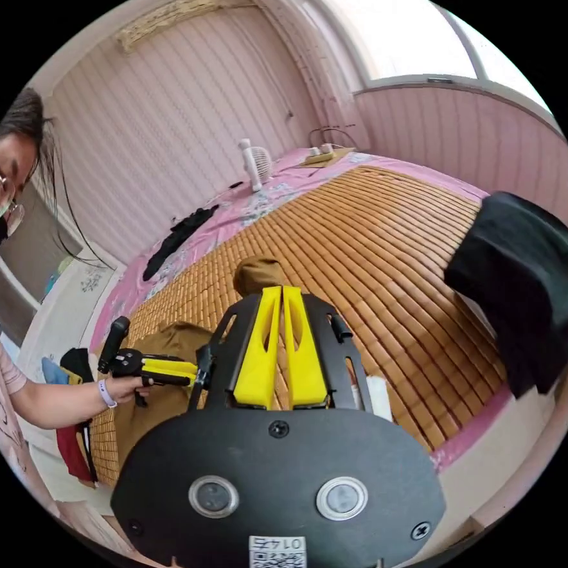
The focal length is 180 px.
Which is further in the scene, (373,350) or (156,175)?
(156,175)

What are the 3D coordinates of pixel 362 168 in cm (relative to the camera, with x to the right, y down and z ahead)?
(35.9, -52.7, 68.9)

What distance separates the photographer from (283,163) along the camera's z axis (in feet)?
4.09

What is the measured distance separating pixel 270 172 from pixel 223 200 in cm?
45.7

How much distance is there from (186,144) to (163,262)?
3.650ft

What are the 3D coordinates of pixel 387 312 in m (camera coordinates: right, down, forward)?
(0.181, 0.049, 0.283)

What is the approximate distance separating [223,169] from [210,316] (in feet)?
5.13

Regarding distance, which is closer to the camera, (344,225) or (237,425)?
(237,425)

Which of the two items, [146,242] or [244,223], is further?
[146,242]

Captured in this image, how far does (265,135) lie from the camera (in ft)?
4.47

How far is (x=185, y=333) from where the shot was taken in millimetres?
472

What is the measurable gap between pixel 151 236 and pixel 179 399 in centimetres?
184.0

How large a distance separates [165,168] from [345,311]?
1.86 metres

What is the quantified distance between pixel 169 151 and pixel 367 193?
167.9 centimetres

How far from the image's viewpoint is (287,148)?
150.4cm

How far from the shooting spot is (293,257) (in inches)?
18.97

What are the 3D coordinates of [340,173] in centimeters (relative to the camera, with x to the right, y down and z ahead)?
(26.4, -51.4, 73.5)

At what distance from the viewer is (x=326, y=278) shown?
389mm

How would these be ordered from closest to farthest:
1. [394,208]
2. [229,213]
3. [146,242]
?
[394,208] → [229,213] → [146,242]

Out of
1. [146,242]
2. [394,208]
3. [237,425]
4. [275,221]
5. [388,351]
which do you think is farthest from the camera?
[146,242]

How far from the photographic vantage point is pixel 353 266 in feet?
1.24

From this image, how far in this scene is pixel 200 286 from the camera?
0.60 metres

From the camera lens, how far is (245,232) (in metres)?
0.71
